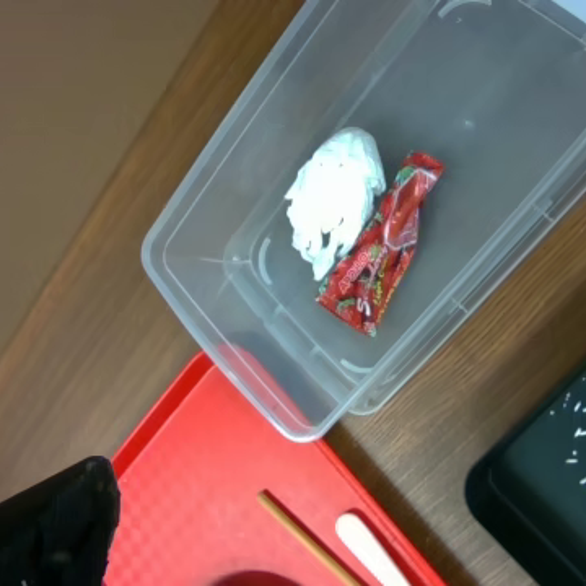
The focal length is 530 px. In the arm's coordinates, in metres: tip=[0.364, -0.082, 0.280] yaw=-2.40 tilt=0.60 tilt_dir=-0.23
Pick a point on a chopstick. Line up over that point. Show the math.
Chopstick: pixel (321, 554)
Where the gripper would land: (522, 365)
Error right in the image ~ -0.152 m
Error up in the image ~ -0.152 m
Image right, in the arm's axes = (cos(yaw), sin(yaw)) = (cos(-2.40), sin(-2.40)) = (-0.737, -0.675)
Image up, in the arm's axes = (-sin(yaw), cos(yaw)) = (0.675, -0.737)
Move = error right * image right + error up * image up = -0.152 * (-0.737, -0.675) + (-0.152) * (0.675, -0.737) = (0.009, 0.215) m
Target = tip + move = (0.364, -0.082) + (0.009, 0.215) = (0.373, 0.133) m
Distance to move = sqrt(0.009**2 + 0.215**2) = 0.215 m
Lined up before the move (within 0.02 m)? 0.215 >= 0.02, so no
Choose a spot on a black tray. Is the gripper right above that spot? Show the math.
Black tray: pixel (549, 515)
Where the gripper would land: (522, 365)
Error right in the image ~ 0.017 m
Error up in the image ~ -0.100 m
Image right, in the arm's axes = (cos(yaw), sin(yaw)) = (cos(-2.40), sin(-2.40)) = (-0.737, -0.675)
Image up, in the arm's axes = (-sin(yaw), cos(yaw)) = (0.675, -0.737)
Move = error right * image right + error up * image up = 0.017 * (-0.737, -0.675) + (-0.100) * (0.675, -0.737) = (-0.080, 0.062) m
Target = tip + move = (0.364, -0.082) + (-0.080, 0.062) = (0.284, -0.020) m
Distance to move = sqrt((-0.080)**2 + 0.062**2) = 0.101 m
Lined up (within 0.02 m)? 0.101 >= 0.02, so no
